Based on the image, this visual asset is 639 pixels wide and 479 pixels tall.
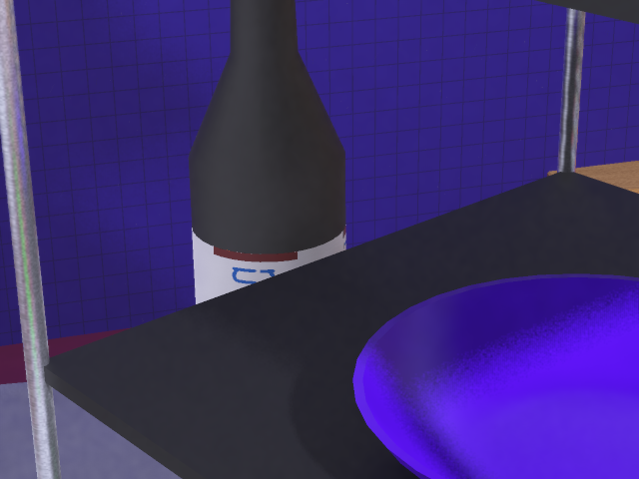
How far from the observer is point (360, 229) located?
121.39 inches

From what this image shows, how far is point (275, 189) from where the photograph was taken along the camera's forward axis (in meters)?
0.648

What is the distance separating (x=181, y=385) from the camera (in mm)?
481

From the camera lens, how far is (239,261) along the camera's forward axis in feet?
2.181

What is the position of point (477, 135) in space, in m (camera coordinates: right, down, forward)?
(0.346, -0.228, 3.077)

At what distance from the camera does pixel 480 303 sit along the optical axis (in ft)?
1.578

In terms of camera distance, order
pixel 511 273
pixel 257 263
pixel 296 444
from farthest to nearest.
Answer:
pixel 257 263 > pixel 511 273 > pixel 296 444

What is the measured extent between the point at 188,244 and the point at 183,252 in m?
0.021

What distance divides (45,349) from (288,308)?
0.310 ft

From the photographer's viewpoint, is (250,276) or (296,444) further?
(250,276)

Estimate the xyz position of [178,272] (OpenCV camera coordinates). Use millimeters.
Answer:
(-301, 71, 2998)

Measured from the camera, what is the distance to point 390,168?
119.97 inches

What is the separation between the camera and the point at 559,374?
473 mm

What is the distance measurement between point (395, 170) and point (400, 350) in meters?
2.609

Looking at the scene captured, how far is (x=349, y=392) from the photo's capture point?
1.560ft

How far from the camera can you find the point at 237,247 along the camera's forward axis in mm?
662

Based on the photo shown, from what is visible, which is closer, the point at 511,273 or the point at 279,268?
the point at 511,273

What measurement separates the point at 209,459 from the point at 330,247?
9.82 inches

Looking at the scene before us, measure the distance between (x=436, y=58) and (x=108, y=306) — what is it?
87.2 cm

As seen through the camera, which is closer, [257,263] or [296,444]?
[296,444]

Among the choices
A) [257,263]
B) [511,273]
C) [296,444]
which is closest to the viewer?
[296,444]

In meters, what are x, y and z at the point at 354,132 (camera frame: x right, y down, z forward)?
(0.075, -0.228, 2.990)

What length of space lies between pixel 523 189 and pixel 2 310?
239.7 cm
